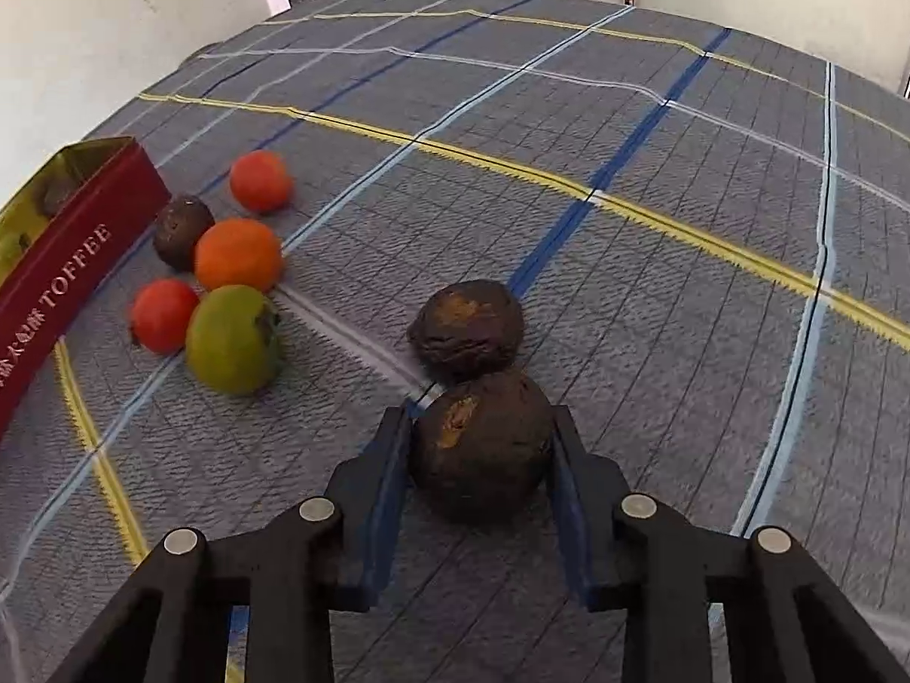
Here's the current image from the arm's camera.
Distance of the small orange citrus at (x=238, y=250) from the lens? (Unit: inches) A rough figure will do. In this image, the depth of the small orange citrus at (x=238, y=250) is roughly 6 in.
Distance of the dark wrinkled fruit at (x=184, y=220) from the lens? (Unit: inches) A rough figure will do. In this image, the depth of the dark wrinkled fruit at (x=184, y=220) is roughly 8 in.
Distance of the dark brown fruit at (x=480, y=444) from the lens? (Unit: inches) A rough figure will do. In this image, the depth of the dark brown fruit at (x=480, y=444) is roughly 4 in.
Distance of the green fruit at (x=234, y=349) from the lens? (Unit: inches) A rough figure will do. In this image, the depth of the green fruit at (x=234, y=349) is roughly 5 in.
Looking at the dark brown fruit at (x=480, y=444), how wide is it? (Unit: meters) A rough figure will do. The span of the dark brown fruit at (x=480, y=444) from edge to edge is 0.04 m.
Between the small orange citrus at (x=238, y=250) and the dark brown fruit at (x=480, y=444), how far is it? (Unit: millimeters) From the dark brown fruit at (x=480, y=444) to the small orange citrus at (x=238, y=250) it is 123 mm.
